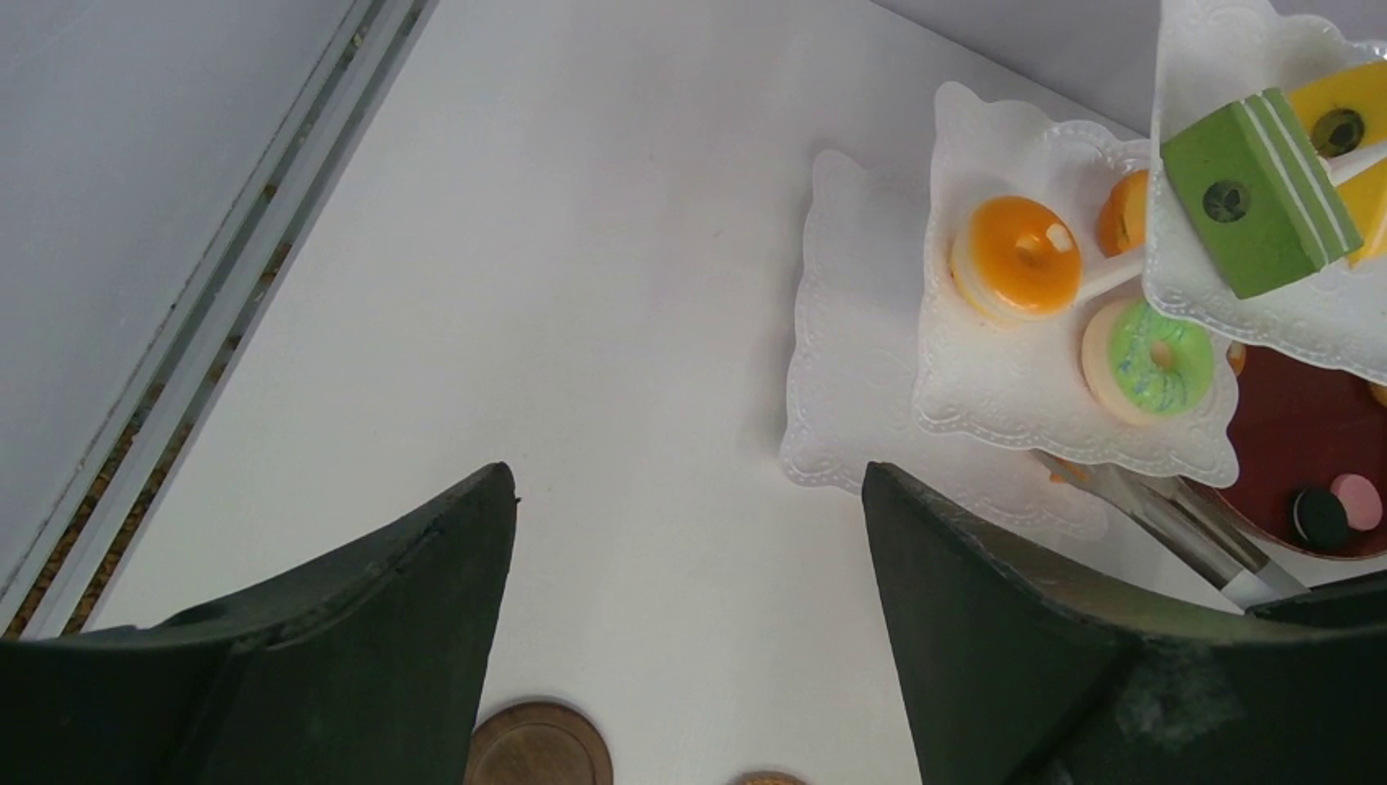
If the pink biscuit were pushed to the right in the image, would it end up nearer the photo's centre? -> no
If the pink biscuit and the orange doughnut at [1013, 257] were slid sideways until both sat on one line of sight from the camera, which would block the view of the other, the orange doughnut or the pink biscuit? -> the orange doughnut
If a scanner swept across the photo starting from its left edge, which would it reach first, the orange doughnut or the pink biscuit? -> the orange doughnut
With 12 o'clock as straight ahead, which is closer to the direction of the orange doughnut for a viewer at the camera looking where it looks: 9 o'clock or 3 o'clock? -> 3 o'clock
